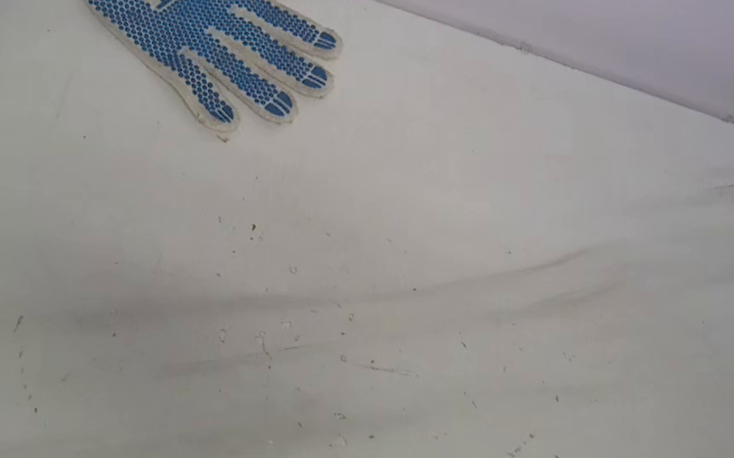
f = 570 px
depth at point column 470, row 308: 0.34 m
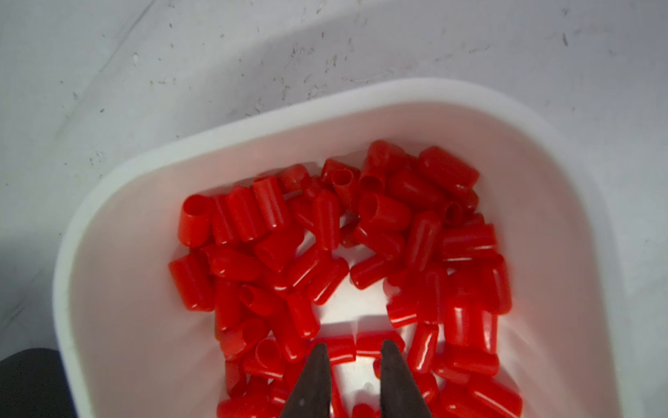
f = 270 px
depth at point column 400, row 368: 0.08 m
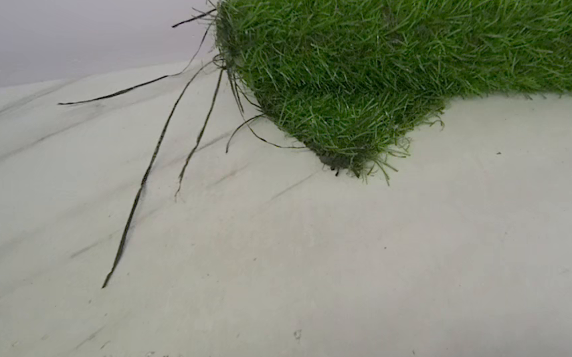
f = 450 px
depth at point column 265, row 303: 0.21 m
